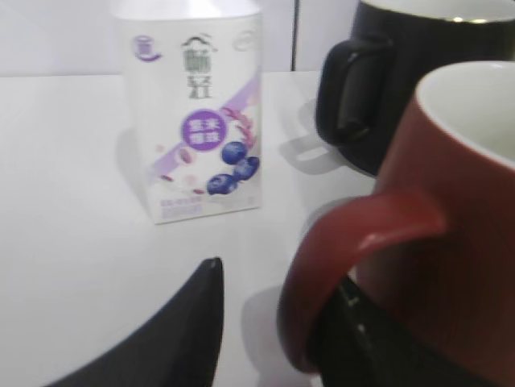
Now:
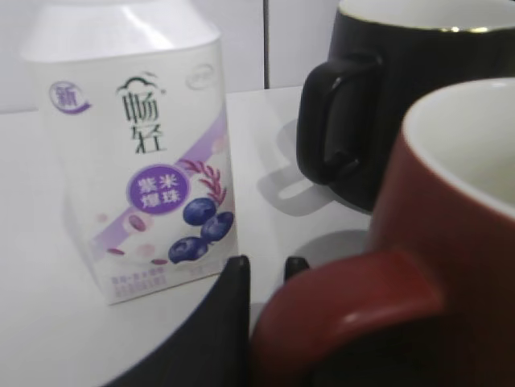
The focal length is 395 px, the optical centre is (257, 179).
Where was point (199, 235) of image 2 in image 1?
[231, 173]
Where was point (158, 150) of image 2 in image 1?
[206, 97]
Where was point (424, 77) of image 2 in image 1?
[427, 58]
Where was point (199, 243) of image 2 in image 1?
[230, 180]
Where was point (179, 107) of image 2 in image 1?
[225, 64]
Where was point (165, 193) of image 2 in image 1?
[208, 134]
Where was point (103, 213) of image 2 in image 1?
[160, 144]
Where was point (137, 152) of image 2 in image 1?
[190, 97]
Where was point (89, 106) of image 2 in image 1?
[160, 56]
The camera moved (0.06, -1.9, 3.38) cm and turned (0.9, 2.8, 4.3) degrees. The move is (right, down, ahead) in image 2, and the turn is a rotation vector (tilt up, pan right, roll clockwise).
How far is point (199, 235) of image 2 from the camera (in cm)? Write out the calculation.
In image 1: (231, 173)
Lens distortion: small
Corrected for the turn = (231, 173) rotated by (-0.9, -2.8, -4.3) degrees = (211, 182)
Shift in y = 182 - 235 = -53 px
Pixels from centre = 182 - 179 = 3 px
Depth = (focal length · move down - pixels from centre · move ahead) / shift = (395 · (-1.9) - 3 · 3.38) / (-53) = (-750.5 - 10.14) / (-53) = -760.64 / (-53) = 14.4 cm
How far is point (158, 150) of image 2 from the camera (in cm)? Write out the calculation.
In image 1: (206, 97)
Lens distortion: small
Corrected for the turn = (206, 97) rotated by (-0.9, -2.8, -4.3) degrees = (181, 108)
Shift in y = 108 - 150 = -42 px
Pixels from centre = 108 - 179 = -71 px
Depth = (focal length · move down - pixels from centre · move ahead) / shift = (395 · (-1.9) - (-71) · 3.38) / (-42) = (-750.5 - (-239.98)) / (-42) = -510.52 / (-42) = 12.2 cm
